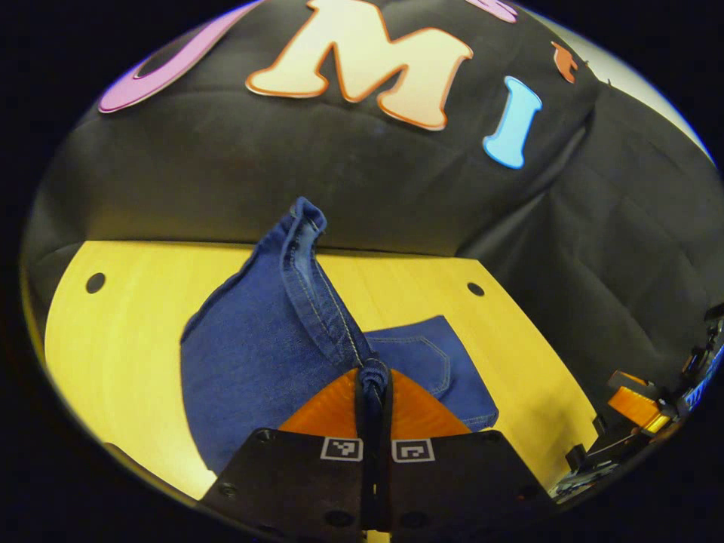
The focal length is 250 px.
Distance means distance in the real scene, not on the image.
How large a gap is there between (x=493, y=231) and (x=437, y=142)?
36.9 cm

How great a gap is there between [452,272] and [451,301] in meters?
0.120

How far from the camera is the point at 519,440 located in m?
0.232

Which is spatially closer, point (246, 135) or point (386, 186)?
point (246, 135)

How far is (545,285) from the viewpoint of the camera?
0.644 metres

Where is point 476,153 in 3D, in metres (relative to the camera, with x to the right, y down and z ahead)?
(0.232, -0.284, 0.407)

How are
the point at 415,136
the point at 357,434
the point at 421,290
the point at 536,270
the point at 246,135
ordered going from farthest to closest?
1. the point at 536,270
2. the point at 421,290
3. the point at 415,136
4. the point at 246,135
5. the point at 357,434

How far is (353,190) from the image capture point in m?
0.414

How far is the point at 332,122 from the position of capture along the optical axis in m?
0.306

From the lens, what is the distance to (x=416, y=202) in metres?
0.472

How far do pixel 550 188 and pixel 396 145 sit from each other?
519 millimetres

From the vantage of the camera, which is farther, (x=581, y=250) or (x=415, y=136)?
(x=581, y=250)

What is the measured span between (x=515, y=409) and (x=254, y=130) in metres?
0.655

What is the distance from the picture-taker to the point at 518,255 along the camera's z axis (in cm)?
67.2

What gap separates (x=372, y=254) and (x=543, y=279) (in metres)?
0.580

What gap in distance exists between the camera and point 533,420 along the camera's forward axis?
267mm

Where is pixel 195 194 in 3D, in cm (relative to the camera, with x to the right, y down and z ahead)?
(-27.5, -14.4, 30.8)

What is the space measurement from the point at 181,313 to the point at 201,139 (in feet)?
0.938

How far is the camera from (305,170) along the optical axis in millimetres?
355

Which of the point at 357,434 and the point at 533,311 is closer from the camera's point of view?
the point at 357,434

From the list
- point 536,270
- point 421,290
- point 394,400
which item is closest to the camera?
point 394,400

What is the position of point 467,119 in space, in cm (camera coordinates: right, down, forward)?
(19.3, -33.5, 34.3)

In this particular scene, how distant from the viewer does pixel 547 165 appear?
18.23 inches
